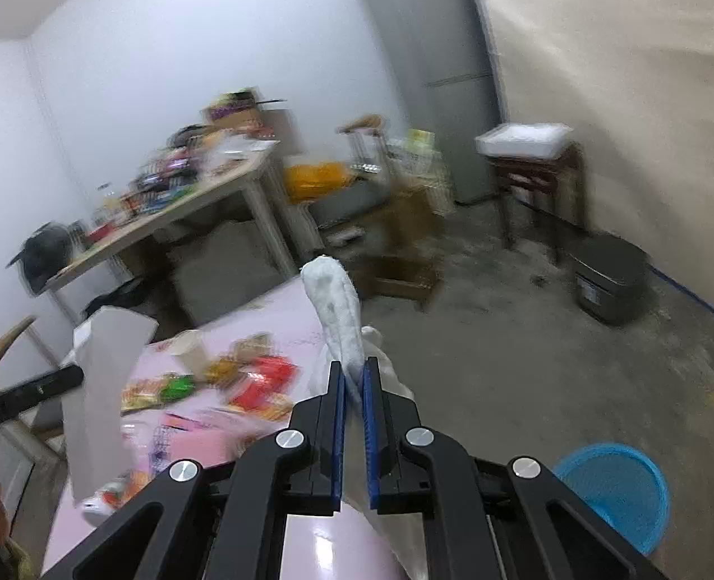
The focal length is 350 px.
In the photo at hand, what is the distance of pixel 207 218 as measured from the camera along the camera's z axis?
6.584ft

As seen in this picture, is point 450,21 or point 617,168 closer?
point 617,168

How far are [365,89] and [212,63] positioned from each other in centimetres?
107.5

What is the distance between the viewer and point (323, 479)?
66mm

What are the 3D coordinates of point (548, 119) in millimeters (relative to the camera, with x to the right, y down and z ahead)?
(872, -769, 1254)

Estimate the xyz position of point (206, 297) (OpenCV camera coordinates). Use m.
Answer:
(-0.746, 0.036, 1.605)

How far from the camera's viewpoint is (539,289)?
1180 mm

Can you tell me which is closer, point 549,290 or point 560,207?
point 549,290

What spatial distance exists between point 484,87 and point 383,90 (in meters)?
0.762

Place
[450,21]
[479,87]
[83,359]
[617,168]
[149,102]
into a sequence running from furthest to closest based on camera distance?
[149,102] > [479,87] > [450,21] > [617,168] > [83,359]

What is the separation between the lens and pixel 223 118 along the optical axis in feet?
5.849

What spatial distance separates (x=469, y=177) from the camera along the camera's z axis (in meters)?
1.881

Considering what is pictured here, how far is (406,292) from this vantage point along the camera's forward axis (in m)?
1.378

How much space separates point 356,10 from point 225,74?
983mm

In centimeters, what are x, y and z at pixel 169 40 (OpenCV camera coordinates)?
(-127.8, -171.1, 164.3)

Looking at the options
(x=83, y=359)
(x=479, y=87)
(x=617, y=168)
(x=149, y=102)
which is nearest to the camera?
(x=83, y=359)

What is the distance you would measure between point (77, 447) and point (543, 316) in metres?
1.231

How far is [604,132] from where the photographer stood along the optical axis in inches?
38.01

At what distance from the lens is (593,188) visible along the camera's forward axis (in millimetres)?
1163

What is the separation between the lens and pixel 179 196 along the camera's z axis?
1.132 metres

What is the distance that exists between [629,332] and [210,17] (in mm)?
2811

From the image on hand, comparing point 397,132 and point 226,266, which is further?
point 397,132

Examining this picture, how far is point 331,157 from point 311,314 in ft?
6.210
